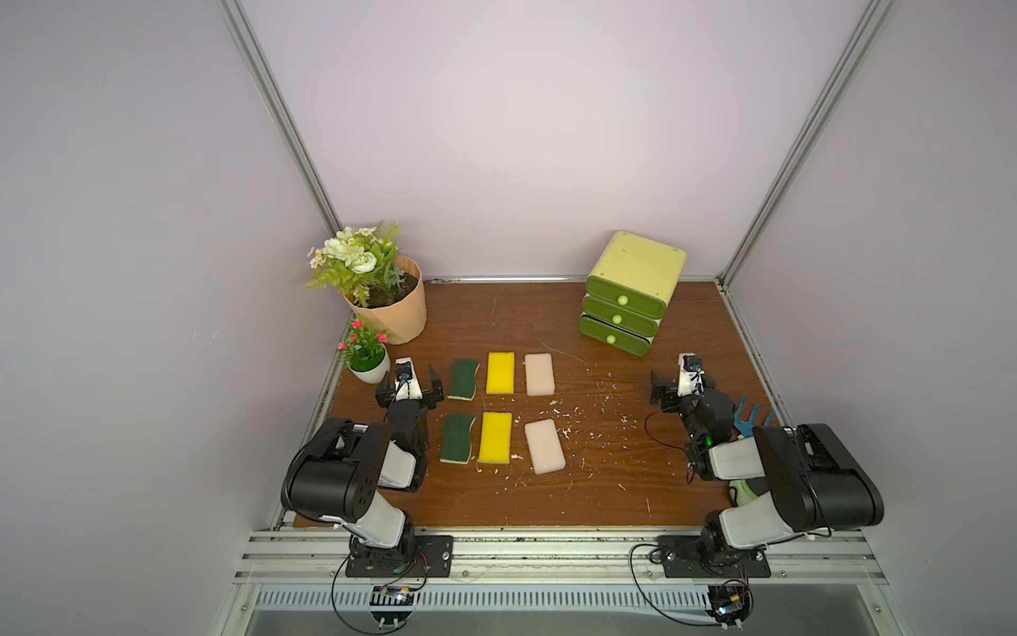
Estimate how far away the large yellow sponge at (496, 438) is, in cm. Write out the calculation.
Opposite edges: (496, 412), (496, 463)
True size: about 11.5 cm
Size in the image = 463 - 412 = 51 px
Focal length: about 380 px
Depth = focal length * true size / size in the image = 380 * 11.5 / 51 = 85.7 cm
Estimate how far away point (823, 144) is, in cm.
88.1
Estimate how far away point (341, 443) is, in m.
0.544
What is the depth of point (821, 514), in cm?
43.7
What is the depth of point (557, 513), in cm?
80.1
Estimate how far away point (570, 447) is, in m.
0.892
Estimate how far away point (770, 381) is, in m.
1.050
